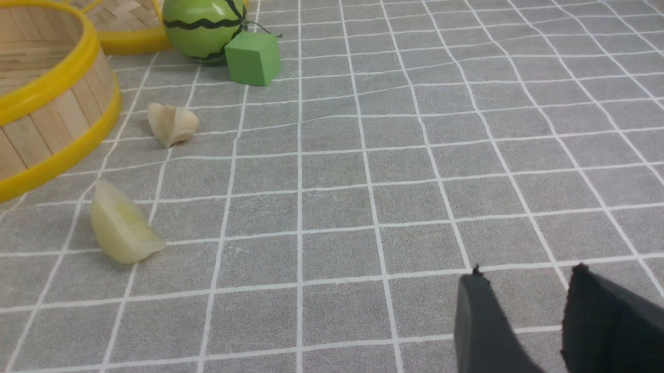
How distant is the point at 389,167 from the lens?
13.23 inches

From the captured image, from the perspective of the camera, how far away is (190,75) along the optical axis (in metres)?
0.444

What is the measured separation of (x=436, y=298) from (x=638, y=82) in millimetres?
294

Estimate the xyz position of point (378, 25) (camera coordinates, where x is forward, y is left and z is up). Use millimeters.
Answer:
(511, -40, 184)

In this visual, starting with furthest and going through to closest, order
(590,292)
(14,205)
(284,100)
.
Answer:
(284,100), (14,205), (590,292)

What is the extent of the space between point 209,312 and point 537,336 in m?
0.169

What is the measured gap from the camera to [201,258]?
0.281 metres

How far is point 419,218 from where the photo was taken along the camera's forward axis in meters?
0.297

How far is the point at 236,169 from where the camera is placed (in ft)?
1.117

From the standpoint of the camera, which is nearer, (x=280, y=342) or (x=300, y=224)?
(x=280, y=342)

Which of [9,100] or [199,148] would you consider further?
[199,148]

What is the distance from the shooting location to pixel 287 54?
46.8cm

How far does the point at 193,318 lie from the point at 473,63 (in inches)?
13.25

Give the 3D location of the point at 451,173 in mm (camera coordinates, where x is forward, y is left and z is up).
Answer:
(329, -77, 15)

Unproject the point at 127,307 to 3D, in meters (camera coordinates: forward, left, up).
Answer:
(0.258, 0.117, -0.061)

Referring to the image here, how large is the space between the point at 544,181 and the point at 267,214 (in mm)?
186

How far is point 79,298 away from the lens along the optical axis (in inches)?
10.39

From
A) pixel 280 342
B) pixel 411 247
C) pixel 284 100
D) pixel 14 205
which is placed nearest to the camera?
pixel 280 342

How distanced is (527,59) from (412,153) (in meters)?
0.183

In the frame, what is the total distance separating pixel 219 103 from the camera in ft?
1.335

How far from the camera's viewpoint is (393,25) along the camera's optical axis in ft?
1.673

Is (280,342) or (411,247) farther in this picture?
(411,247)

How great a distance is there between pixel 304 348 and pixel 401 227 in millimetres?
98
